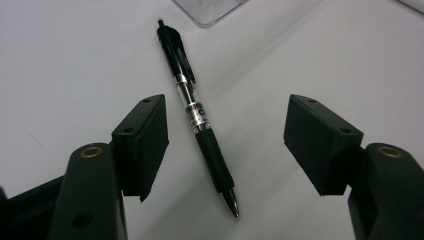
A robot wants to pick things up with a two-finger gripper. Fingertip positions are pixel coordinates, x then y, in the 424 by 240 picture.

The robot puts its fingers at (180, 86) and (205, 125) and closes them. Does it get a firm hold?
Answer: No

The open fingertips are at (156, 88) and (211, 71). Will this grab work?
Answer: Yes

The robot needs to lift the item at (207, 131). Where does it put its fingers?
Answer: [[168, 112], [215, 97]]

